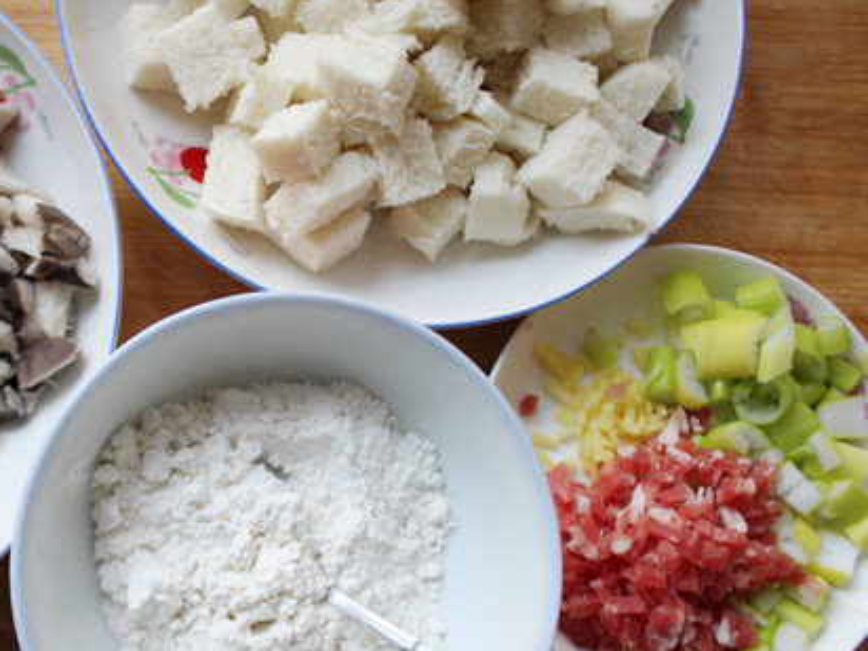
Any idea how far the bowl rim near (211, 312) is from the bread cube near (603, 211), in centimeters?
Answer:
Around 10.5 cm
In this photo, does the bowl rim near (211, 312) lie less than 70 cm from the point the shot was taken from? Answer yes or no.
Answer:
Yes
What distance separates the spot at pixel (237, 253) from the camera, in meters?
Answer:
Around 0.350 m
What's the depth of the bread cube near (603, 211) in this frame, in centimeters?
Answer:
Around 34.7 cm
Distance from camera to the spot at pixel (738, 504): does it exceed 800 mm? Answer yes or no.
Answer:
No
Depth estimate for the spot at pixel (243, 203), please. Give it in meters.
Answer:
Around 0.342 m
